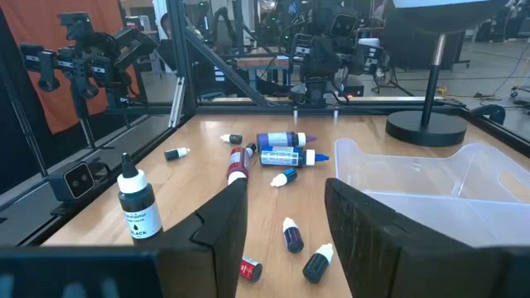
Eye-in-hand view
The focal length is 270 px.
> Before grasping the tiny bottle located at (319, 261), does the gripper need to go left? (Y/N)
N
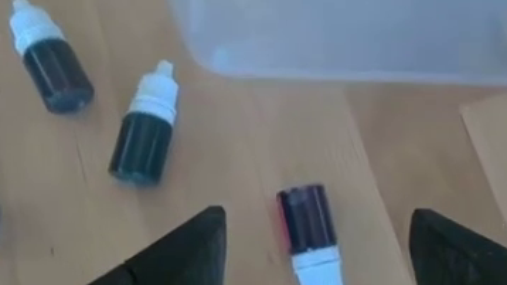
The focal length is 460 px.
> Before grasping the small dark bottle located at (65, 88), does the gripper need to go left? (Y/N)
Y
